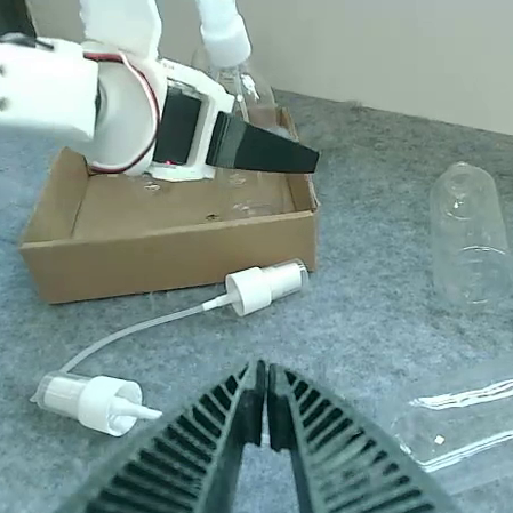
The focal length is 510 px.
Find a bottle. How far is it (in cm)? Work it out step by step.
Pixel: (471, 257)
Edges: (431, 236), (505, 232)
Size in pixels = √((505 − 431)² + (236 − 232)²) = 74 px
Real size ≈ 4.3 cm
Depth = focal length × real size ÷ size in pixels = 510 × 4.3 ÷ 74 = 29.6 cm
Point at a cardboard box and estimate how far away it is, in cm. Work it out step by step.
Pixel: (149, 234)
Edges: (27, 225), (316, 235)
Size in pixels = √((316 − 27)² + (235 − 225)²) = 289 px
Real size ≈ 15.3 cm
Depth = focal length × real size ÷ size in pixels = 510 × 15.3 ÷ 289 = 27.0 cm
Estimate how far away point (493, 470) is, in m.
0.204
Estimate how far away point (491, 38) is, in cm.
38.3
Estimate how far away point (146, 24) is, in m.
0.200
